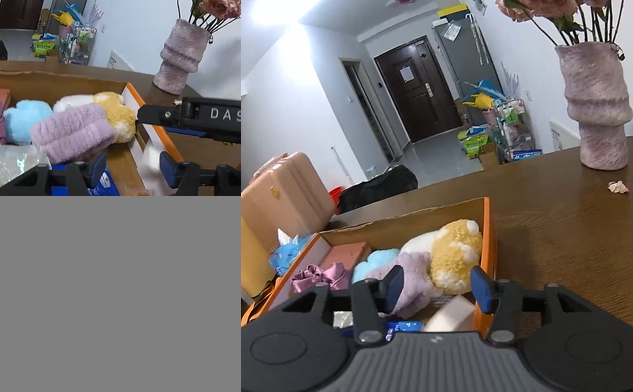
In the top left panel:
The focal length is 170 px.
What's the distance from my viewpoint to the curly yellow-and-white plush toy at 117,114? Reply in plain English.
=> The curly yellow-and-white plush toy at 117,114 has a depth from the camera of 23.7 centimeters.
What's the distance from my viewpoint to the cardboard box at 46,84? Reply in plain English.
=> The cardboard box at 46,84 has a depth from the camera of 27.2 centimeters.
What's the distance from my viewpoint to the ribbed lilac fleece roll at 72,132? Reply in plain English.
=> The ribbed lilac fleece roll at 72,132 has a depth from the camera of 19.3 centimeters.
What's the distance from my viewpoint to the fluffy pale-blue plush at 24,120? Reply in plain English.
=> The fluffy pale-blue plush at 24,120 has a depth from the camera of 20.0 centimeters.
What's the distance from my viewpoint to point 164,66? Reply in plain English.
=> Point 164,66 has a depth from the camera of 53.8 centimeters.
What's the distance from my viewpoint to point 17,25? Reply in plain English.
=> Point 17,25 has a depth from the camera of 348.9 centimeters.
